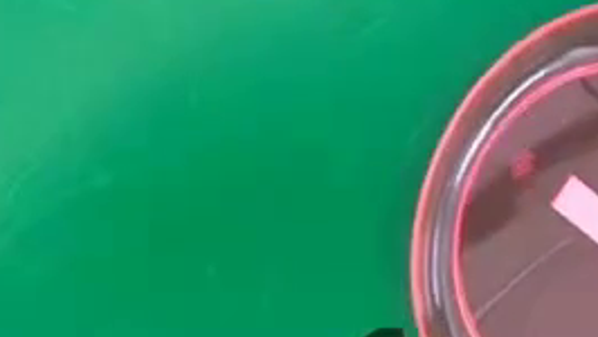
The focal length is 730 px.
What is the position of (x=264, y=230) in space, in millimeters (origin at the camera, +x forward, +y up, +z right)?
(214, -18, -9)

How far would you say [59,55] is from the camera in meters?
0.20

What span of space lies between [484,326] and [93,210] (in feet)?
0.40

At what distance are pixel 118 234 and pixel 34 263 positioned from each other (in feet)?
0.07

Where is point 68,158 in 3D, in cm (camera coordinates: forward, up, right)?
(20.6, 0.2, -5.9)

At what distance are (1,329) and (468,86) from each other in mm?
146

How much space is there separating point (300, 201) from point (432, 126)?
4.5 centimetres

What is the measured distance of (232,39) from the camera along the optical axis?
20.9 cm

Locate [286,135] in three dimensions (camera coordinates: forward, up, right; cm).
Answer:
(21.3, 0.9, -0.3)

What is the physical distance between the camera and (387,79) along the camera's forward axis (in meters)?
0.21

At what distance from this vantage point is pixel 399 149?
21.7cm

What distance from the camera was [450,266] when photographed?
222mm

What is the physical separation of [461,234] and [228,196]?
2.81 inches

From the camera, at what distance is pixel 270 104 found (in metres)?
0.21

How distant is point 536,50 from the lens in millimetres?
210

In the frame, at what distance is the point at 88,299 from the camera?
8.26 inches

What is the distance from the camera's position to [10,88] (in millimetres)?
203

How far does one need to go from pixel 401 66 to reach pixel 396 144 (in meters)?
0.02
